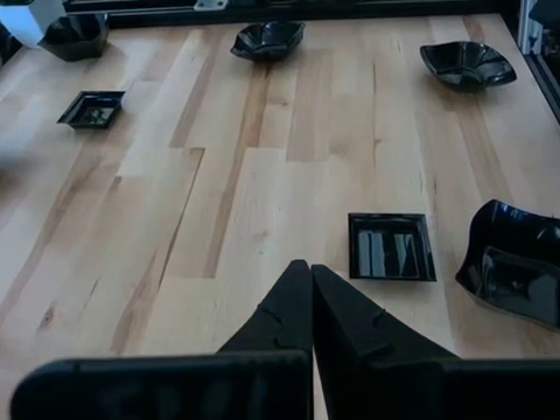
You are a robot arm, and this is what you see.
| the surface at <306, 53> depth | 50 centimetres |
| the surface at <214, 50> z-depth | 53 centimetres |
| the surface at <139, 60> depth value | 53 centimetres |
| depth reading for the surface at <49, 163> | 41 centimetres |
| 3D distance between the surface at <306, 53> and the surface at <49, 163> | 34 centimetres |
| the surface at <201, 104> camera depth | 45 centimetres |
